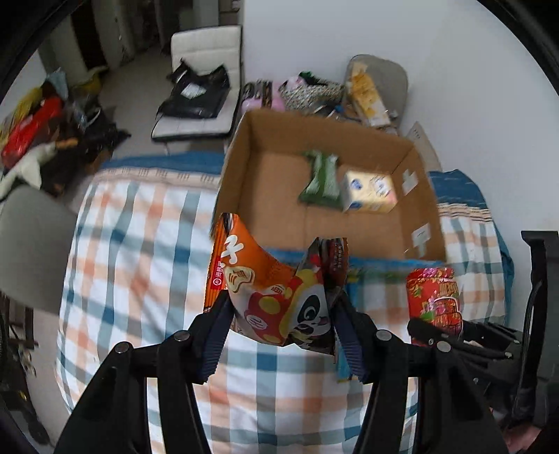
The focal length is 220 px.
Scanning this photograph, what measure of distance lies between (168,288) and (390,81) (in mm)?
1355

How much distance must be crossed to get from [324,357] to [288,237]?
215mm

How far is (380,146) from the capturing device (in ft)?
1.234

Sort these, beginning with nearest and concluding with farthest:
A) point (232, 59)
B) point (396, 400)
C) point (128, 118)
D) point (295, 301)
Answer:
point (396, 400) → point (295, 301) → point (232, 59) → point (128, 118)

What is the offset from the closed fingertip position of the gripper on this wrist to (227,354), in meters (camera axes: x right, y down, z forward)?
(-0.083, 0.149, 0.161)

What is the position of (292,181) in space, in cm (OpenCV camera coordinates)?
(2.3, -11.1, 41.9)

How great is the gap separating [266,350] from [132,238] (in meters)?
0.319

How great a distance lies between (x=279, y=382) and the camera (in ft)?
0.929

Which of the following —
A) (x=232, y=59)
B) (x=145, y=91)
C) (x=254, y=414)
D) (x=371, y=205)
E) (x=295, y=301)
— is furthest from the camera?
(x=145, y=91)

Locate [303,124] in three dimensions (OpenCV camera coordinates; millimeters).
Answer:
(41, -209, 359)

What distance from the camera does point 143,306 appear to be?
0.960 ft

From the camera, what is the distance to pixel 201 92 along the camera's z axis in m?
0.878

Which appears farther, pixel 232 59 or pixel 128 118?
pixel 128 118

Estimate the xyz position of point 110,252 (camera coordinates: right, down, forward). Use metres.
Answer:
(-0.335, 0.030, 0.321)

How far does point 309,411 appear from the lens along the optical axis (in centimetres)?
26.6

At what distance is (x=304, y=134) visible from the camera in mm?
380

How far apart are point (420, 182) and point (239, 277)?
37.4cm

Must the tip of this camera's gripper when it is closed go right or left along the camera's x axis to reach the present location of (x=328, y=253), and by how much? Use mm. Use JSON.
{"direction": "right", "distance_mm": 25}

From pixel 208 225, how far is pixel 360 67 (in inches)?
43.87

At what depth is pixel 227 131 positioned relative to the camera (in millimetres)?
883

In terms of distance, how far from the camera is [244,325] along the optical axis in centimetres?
10.8

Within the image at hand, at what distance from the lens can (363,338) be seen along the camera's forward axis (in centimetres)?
7.2

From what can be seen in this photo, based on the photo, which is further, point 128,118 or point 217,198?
point 128,118

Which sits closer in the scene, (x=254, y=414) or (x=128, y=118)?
(x=254, y=414)

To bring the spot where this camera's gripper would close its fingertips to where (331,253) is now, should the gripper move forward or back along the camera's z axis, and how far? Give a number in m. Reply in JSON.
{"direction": "back", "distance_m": 0.018}

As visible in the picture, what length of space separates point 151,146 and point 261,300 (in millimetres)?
1776

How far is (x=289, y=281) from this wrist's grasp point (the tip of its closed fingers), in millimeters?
27
